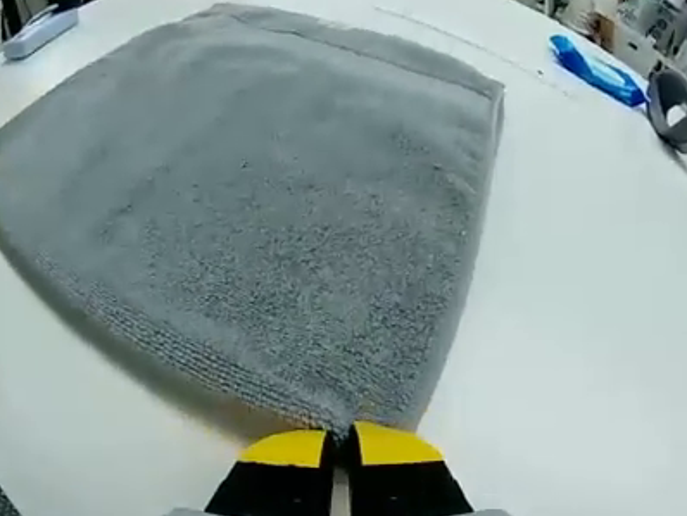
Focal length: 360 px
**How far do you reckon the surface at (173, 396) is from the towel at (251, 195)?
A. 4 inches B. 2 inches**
A

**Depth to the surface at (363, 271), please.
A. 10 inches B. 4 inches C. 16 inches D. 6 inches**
D

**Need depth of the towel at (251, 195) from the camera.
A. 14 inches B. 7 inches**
B

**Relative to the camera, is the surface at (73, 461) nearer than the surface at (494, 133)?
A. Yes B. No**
A

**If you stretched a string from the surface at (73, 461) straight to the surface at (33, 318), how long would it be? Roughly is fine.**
3 inches

